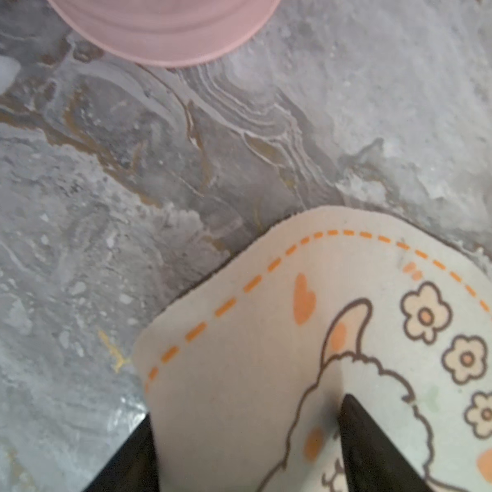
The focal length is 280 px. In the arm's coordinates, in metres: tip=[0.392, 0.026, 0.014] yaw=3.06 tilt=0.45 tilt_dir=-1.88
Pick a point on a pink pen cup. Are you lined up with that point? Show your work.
Pink pen cup: pixel (165, 30)
Where the gripper would land: (258, 402)
Error right in the image: about -0.030 m
Error up in the image: about 0.116 m
Image right, in the arm's axes = (cos(yaw), sin(yaw)) = (cos(3.06), sin(3.06)) = (-0.997, 0.082)
Image up, in the arm's axes = (-sin(yaw), cos(yaw)) = (-0.082, -0.997)
Move = error right * image right + error up * image up = -0.030 * (-0.997, 0.082) + 0.116 * (-0.082, -0.997) = (0.020, -0.118) m
Goal = tip + move = (0.392, 0.026) + (0.020, -0.118) = (0.412, -0.092) m
Length of the move = sqrt(0.020^2 + (-0.118)^2) = 0.120 m
Lined up (within 0.02 m)? 0.120 >= 0.02, so no
